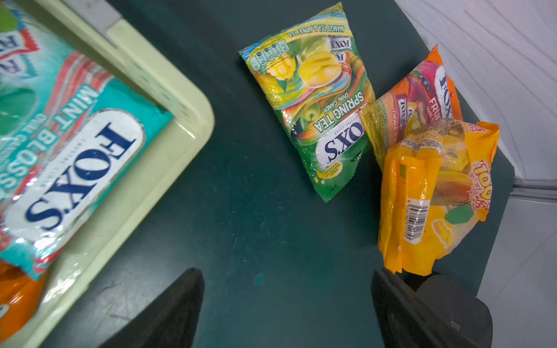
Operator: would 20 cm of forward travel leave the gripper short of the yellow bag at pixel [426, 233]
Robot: No
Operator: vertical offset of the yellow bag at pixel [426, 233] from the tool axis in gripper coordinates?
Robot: 6.6 cm down
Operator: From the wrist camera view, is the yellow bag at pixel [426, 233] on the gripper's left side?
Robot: No
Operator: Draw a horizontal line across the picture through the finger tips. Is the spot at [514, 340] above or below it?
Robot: Below
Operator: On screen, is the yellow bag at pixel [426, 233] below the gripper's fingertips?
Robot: No
